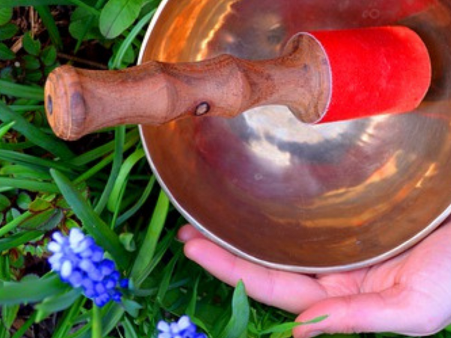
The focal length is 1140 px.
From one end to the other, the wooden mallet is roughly 180 mm.
